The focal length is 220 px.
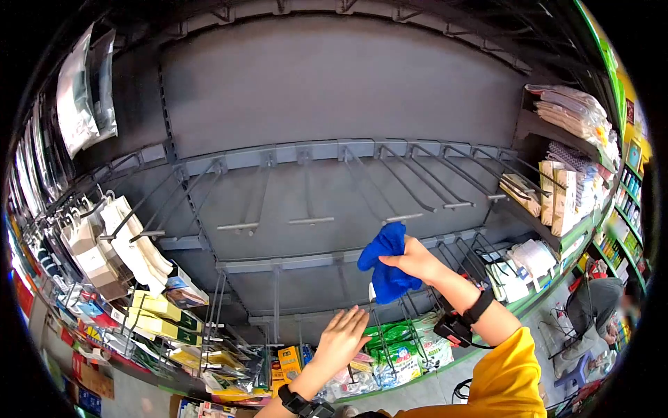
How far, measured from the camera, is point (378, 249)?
36.7 centimetres

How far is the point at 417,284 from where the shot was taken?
0.347m

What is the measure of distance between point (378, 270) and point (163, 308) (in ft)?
1.543

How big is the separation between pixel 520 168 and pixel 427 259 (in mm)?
463

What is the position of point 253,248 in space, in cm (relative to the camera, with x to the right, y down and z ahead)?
(-19.6, 9.6, 50.8)

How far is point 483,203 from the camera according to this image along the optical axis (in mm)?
610

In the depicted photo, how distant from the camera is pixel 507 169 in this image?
1.476ft

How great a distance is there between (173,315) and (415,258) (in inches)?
20.97

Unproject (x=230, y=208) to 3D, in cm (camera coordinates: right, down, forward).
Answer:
(-22.4, -0.3, 43.7)

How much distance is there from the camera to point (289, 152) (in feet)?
1.190

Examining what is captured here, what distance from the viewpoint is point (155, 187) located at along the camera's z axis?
337 millimetres

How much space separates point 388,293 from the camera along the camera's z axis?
35.4 centimetres

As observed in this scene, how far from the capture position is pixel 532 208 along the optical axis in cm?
41.9

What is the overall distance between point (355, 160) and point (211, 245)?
0.425 metres

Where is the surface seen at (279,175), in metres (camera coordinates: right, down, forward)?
(-0.099, -0.066, 0.397)

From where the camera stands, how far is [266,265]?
0.531m
